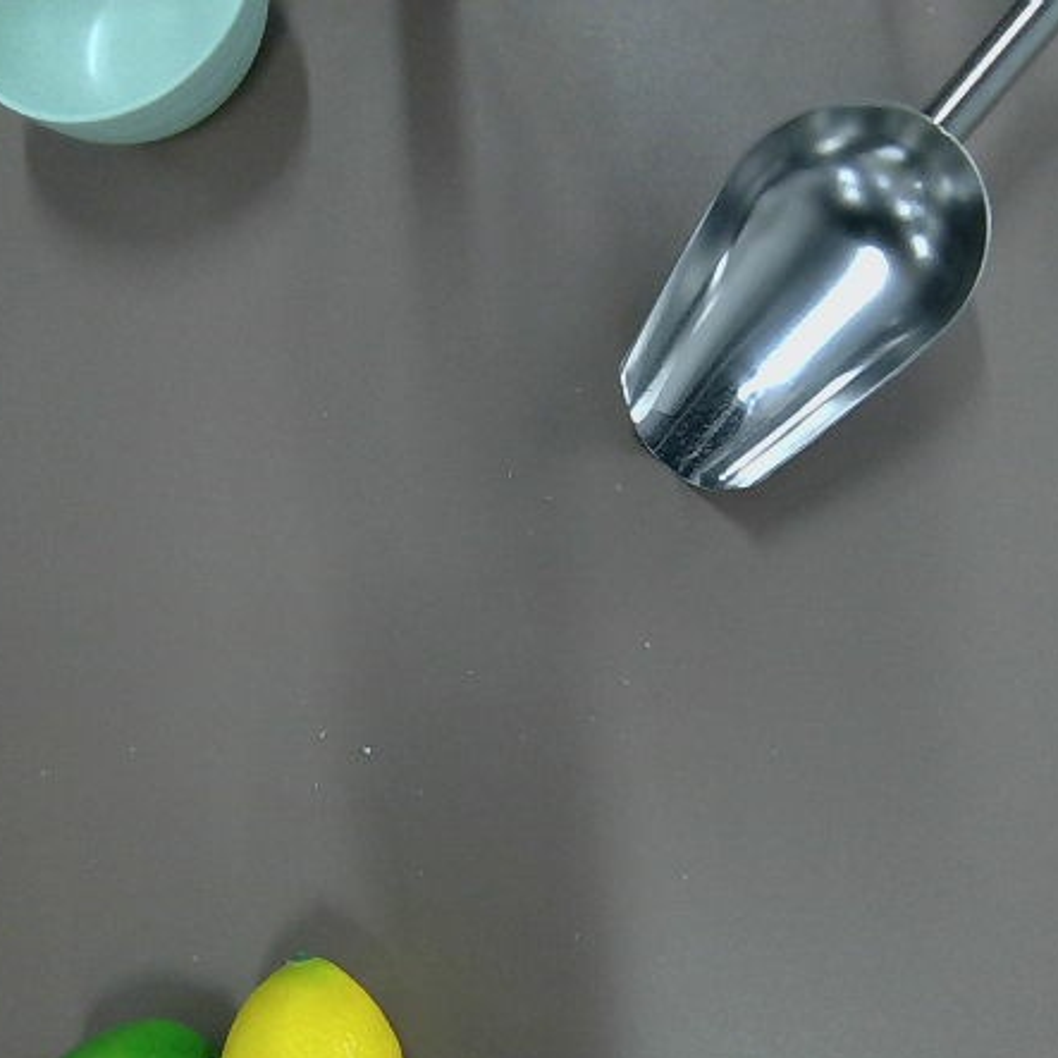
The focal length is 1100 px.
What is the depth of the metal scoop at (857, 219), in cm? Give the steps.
Physical size ≈ 9.5 cm
Opposite edges: (772, 133), (954, 316)
Size in the image = √((954 - 772)² + (316 - 133)²) = 258 px
Depth = focal length × physical size / size in the image = 1100 × 9.5 / 258 = 40.5 cm
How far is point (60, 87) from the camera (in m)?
0.484
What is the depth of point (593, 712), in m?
0.429
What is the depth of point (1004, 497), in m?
0.414
